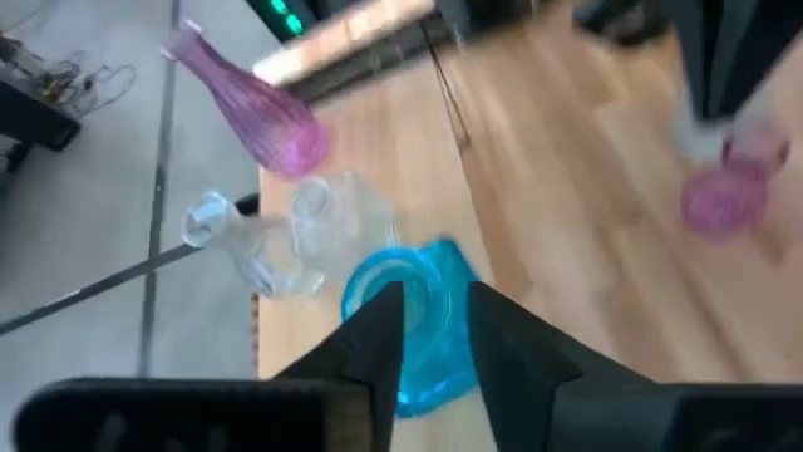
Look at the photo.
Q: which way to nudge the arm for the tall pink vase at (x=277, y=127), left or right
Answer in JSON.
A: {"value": "left"}
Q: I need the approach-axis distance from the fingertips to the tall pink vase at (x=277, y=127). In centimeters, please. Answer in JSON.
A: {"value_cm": 25.9}
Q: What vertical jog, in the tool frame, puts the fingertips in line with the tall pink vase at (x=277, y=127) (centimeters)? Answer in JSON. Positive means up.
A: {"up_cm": 1.9}
